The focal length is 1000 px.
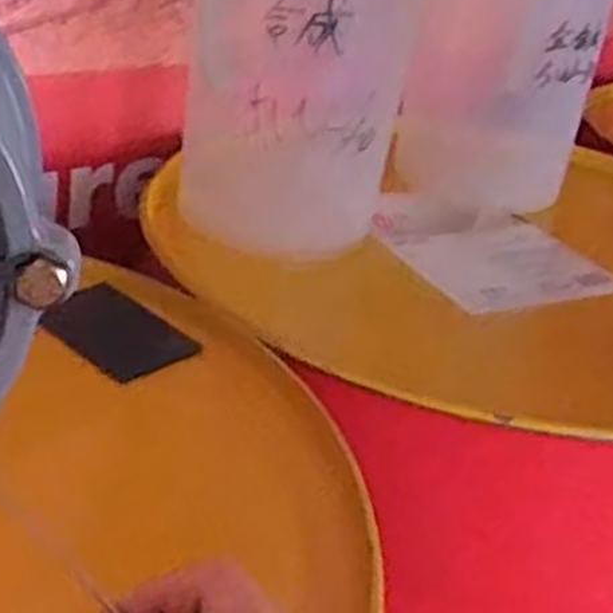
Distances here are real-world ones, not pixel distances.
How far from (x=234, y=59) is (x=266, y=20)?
0.116ft

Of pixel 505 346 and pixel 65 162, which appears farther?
pixel 65 162

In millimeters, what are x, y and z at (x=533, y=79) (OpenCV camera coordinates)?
(201, -201, 884)

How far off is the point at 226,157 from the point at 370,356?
0.211 meters

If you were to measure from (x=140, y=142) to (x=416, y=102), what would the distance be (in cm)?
27.9

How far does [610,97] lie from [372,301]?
0.510 m

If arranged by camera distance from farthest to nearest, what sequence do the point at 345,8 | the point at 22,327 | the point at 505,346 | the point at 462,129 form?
the point at 462,129 > the point at 505,346 > the point at 345,8 > the point at 22,327

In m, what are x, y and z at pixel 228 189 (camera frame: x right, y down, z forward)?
(-0.061, -0.091, 0.776)

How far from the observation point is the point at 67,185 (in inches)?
35.72

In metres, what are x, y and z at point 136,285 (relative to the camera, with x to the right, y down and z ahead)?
(-0.114, -0.015, 0.671)

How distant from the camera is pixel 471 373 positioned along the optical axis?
2.690 feet

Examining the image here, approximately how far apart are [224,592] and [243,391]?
27.1 cm

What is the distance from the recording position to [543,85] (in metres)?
0.884

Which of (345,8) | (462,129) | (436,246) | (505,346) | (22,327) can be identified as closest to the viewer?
(22,327)

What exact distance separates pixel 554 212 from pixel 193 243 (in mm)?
392

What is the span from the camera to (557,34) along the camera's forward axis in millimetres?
852

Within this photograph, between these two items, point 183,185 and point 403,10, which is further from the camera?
point 183,185

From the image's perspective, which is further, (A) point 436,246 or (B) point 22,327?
(A) point 436,246

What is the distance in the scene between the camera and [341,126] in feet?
2.421

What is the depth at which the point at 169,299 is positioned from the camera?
0.654 meters

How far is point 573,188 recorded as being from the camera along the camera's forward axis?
0.993 metres

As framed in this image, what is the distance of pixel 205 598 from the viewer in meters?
0.329

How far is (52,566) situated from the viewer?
21.12 inches
